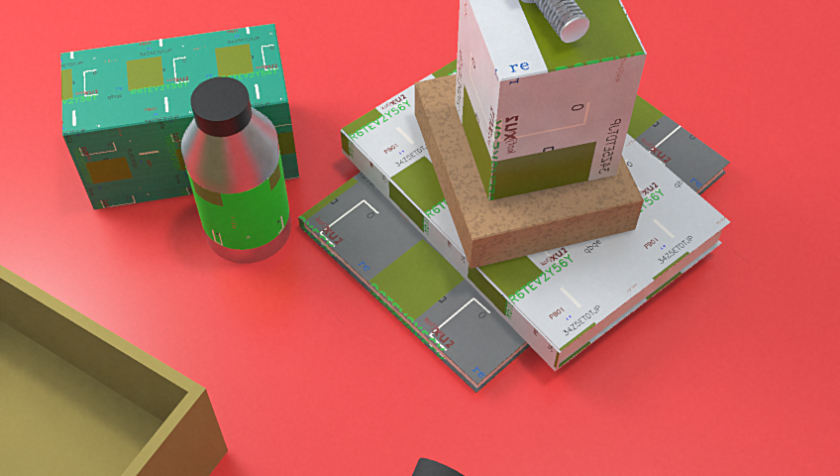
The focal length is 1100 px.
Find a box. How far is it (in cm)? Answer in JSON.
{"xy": [153, 111], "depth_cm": 61.9}
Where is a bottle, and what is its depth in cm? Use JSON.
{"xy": [236, 173], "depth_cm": 58.1}
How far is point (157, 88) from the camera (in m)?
0.629
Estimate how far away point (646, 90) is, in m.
0.726
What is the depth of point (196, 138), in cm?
57.8
